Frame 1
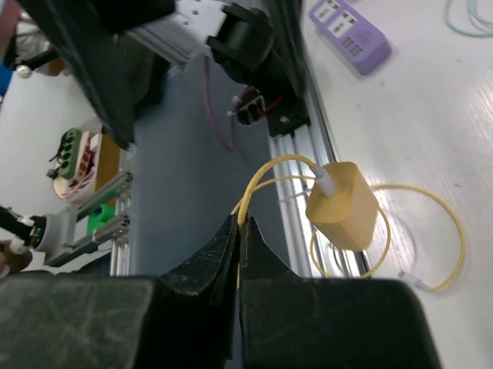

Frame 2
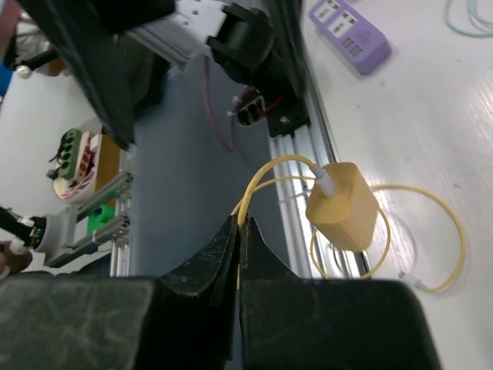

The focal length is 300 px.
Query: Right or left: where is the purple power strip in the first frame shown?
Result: right
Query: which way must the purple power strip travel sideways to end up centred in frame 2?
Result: left
